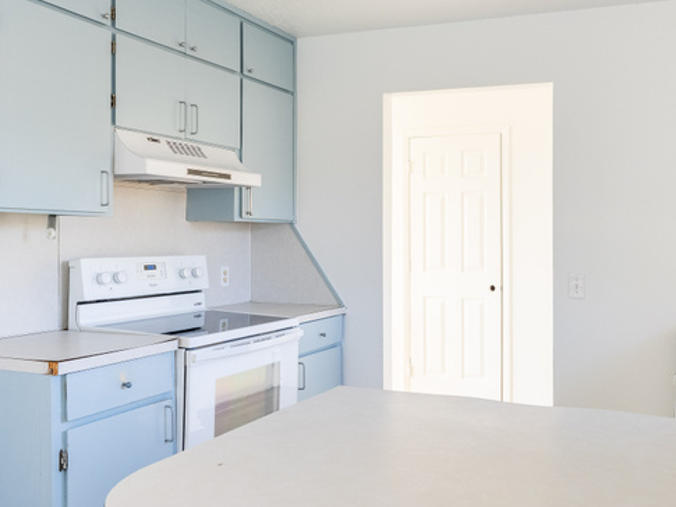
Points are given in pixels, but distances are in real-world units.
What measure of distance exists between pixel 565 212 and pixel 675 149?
0.59 m

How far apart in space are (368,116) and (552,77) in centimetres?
102

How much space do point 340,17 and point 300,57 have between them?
50 centimetres

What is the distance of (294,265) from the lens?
3.90 metres

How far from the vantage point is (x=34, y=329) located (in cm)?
288

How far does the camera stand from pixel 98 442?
95.7 inches

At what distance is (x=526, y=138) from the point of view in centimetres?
435

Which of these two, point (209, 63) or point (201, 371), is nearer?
point (201, 371)

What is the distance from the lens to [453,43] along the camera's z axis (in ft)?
11.1

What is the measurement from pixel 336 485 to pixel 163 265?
8.08 feet

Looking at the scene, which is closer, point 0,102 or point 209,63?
point 0,102

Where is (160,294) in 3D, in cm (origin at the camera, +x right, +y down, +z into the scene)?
(-81, 19, 336)

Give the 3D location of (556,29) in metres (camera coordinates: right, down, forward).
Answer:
(1.09, -1.12, 3.14)

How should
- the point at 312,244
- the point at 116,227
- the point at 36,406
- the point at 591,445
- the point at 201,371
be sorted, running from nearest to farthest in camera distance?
the point at 591,445 → the point at 36,406 → the point at 201,371 → the point at 116,227 → the point at 312,244

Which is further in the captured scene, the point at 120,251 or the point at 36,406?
the point at 120,251

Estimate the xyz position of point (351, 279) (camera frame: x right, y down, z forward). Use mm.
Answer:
(97, 137, 3712)

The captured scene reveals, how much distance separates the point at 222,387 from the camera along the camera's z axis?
2.89 m

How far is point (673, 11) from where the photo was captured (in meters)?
2.86

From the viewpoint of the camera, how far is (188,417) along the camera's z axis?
8.97ft

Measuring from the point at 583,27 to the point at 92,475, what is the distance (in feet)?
9.19

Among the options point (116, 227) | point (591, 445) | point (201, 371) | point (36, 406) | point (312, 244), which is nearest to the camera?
point (591, 445)

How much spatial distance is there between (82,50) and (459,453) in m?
2.16

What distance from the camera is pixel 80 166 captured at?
265 cm
